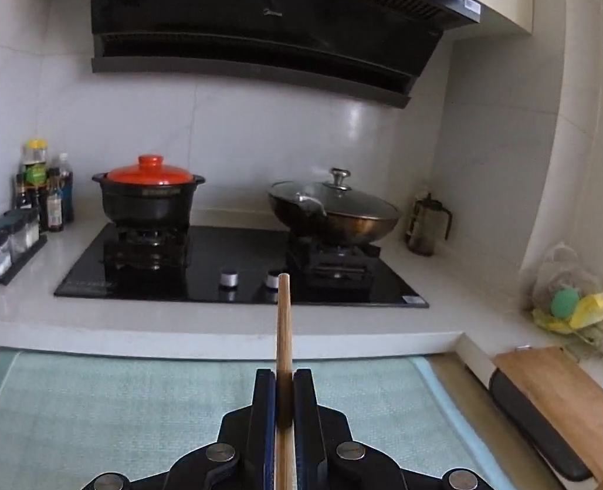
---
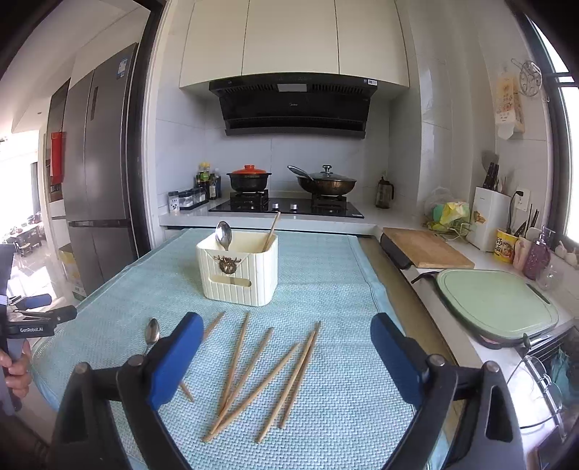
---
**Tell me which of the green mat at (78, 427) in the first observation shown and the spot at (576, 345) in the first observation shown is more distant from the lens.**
The spot at (576, 345) in the first observation shown

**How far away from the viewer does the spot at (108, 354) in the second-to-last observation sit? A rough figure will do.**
Roughly 50 centimeters

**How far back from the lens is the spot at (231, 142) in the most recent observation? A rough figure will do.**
Roughly 138 centimeters

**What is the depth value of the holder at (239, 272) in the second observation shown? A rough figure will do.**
Roughly 44 centimeters

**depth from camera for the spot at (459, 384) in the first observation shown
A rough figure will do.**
Roughly 60 centimeters

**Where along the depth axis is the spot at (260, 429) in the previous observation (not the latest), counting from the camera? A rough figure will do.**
Roughly 8 centimeters

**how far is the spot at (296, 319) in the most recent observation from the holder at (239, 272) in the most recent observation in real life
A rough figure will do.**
Roughly 15 centimeters

